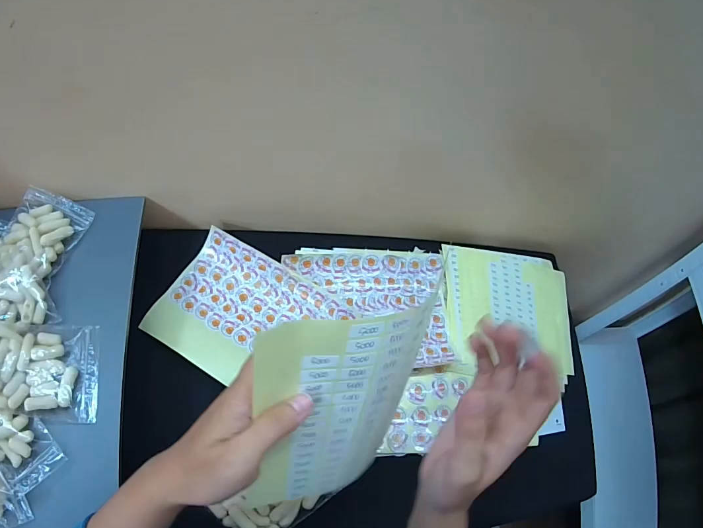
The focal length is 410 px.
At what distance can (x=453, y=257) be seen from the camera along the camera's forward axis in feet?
1.808

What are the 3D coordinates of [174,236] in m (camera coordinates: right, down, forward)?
(-0.218, -0.038, 0.473)

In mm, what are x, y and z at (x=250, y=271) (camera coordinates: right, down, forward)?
(-120, 8, 478)

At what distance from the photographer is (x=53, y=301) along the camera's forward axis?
333 mm

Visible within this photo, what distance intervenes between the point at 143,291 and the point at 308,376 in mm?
322

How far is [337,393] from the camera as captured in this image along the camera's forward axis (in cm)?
22.2

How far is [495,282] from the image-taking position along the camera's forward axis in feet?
1.832

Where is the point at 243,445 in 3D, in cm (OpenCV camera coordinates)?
(-5.2, 9.0, 18.4)

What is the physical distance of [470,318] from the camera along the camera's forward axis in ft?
1.712

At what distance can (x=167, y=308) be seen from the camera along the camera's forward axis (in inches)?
17.14

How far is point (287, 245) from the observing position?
0.493 m

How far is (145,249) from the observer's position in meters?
0.453

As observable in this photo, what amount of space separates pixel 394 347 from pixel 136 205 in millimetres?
348

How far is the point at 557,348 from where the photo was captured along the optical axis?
548mm

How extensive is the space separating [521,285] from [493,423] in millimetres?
391
